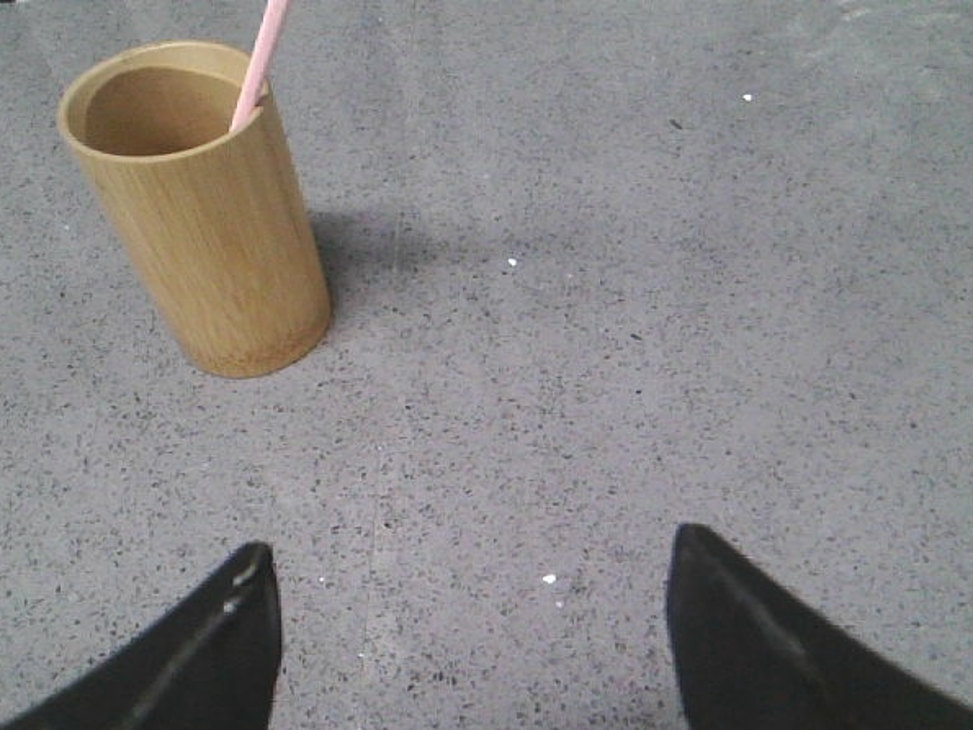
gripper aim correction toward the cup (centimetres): left: 10.3, up: 2.6
